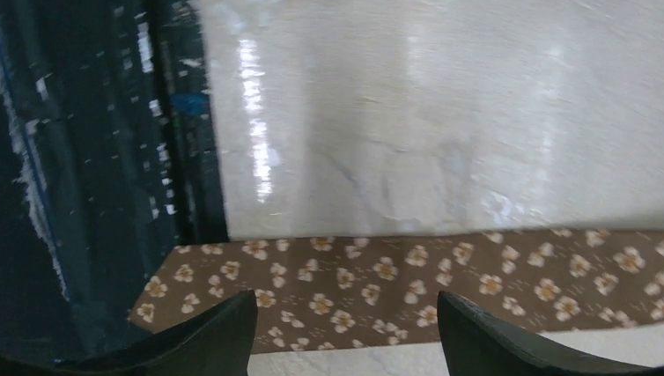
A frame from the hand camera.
> How far is the spot at pixel [135, 287] from me, looking through this camera? Use mm.
Around 197 millimetres
> How far is the spot at pixel [430, 313] from me, looking through this camera? Use mm.
Around 190 millimetres
> How far is the spot at pixel [173, 273] from me, looking through this camera? Use mm.
Around 191 millimetres
> How far is the spot at pixel [94, 294] from me, looking through this camera? Use mm.
Around 199 millimetres
> How far is the spot at pixel [486, 136] from me, looking through this camera? Use mm.
Around 161 millimetres
> How far is the spot at pixel [279, 214] from me, looking through this camera? Use mm.
Around 182 millimetres
> The spot at pixel [229, 147] closer than 330 millimetres to the lens?
Yes
> Not the pixel distance, the real one: how far is the spot at pixel [430, 313] from the spot at pixel [229, 147]? Use mm.
Around 126 millimetres
